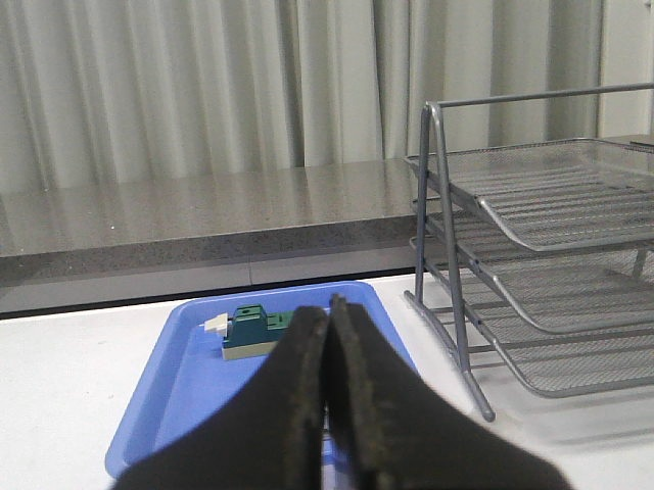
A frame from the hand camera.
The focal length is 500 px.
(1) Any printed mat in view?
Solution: No
